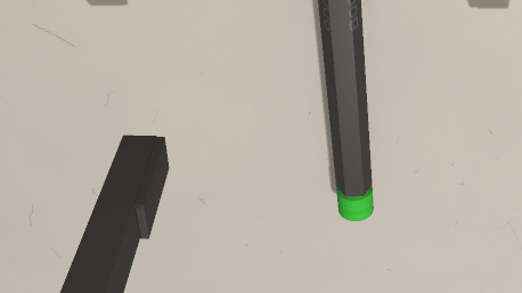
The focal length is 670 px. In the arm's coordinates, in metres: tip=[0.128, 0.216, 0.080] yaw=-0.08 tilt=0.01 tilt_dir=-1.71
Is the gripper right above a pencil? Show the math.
Pencil: pixel (344, 60)
Where the gripper would land: (352, 83)
Gap right in the picture ≈ -0.003 m
Gap up in the picture ≈ 0.007 m
Picture right, in the arm's axes = (cos(yaw), sin(yaw)) = (cos(-0.08), sin(-0.08)) = (0.997, -0.080)
Picture up, in the arm's axes = (-sin(yaw), cos(yaw)) = (0.080, 0.997)
Move = gap right × picture right + gap up × picture up = -0.003 × (0.997, -0.080) + 0.007 × (0.080, 0.997) = (-0.002, 0.007) m
New position = tip + move = (0.128, 0.216) + (-0.002, 0.007) = (0.126, 0.223) m
Length of the move = √((-0.002)² + 0.007²) = 0.007 m
Lined up (within 0.02 m)? 0.007 < 0.02, so yes
